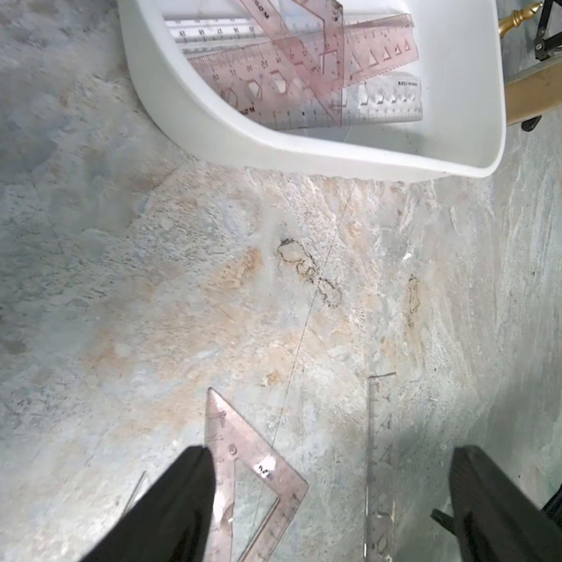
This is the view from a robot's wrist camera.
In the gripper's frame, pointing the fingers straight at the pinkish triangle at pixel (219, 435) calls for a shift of 5.6 cm to the left and 5.9 cm down.
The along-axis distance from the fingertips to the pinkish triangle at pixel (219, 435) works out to 5.6 cm.
